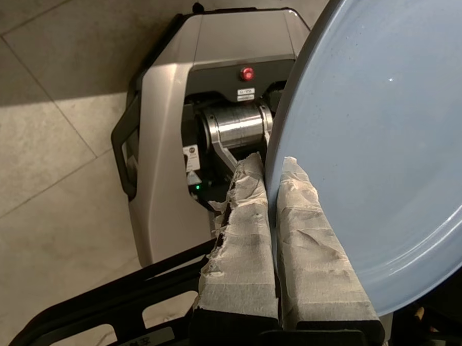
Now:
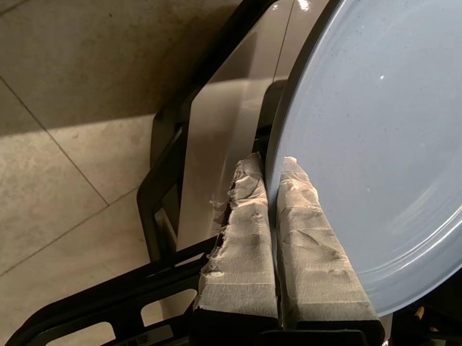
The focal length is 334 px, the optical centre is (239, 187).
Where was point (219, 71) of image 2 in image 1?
[158, 60]
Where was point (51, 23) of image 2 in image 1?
[56, 28]
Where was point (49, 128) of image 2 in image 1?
[55, 99]
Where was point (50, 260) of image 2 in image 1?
[55, 196]
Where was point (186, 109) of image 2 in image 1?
[140, 82]
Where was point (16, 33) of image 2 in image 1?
[34, 35]
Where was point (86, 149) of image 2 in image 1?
[80, 116]
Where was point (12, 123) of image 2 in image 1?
[30, 95]
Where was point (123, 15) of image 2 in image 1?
[105, 22]
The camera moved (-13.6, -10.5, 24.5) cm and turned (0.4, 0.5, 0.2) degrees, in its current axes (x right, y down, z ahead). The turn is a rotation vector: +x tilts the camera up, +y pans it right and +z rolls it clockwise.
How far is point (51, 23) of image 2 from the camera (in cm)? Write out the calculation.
Match in image 1: (56, 28)
Lens distortion: small
Without the rotation = (56, 28) rotated by (-0.4, -0.5, -0.2) degrees = (52, 31)
Shift in y = 31 - 23 = 8 px, too small to triangulate
Depth: about 47.7 cm
